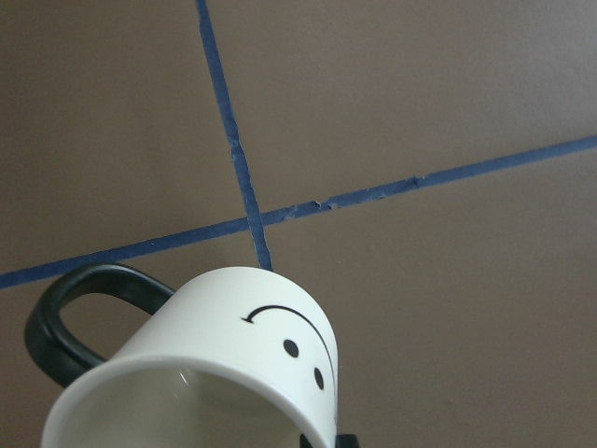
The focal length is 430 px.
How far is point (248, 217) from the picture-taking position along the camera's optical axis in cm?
32.3

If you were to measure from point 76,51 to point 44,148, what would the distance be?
0.256 ft

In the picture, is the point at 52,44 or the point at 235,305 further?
the point at 52,44

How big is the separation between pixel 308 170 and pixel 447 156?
0.367ft

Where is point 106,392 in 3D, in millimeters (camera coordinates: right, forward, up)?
(-63, 142, -55)

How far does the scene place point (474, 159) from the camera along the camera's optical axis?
1.132 ft

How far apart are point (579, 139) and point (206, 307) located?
35.1 centimetres

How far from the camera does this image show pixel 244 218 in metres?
0.322

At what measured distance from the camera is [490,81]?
355 mm

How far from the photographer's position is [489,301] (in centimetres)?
33.3

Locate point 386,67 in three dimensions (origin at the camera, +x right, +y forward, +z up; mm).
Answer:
(71, 347, 127)

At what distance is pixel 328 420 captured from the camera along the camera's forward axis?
0.131 m

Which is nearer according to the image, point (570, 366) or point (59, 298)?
point (59, 298)

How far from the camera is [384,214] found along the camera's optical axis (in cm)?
33.3

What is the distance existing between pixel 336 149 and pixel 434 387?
0.634ft

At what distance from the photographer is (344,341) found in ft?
1.047

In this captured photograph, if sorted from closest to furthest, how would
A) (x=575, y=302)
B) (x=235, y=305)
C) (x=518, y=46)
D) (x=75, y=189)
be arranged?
(x=235, y=305)
(x=75, y=189)
(x=575, y=302)
(x=518, y=46)

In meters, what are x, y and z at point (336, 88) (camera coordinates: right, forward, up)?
(0.030, 0.341, 0.108)

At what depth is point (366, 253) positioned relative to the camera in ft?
1.077

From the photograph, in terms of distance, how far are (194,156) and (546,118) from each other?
28.6cm

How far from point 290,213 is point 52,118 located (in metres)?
0.188

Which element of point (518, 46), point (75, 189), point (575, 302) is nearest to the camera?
point (75, 189)
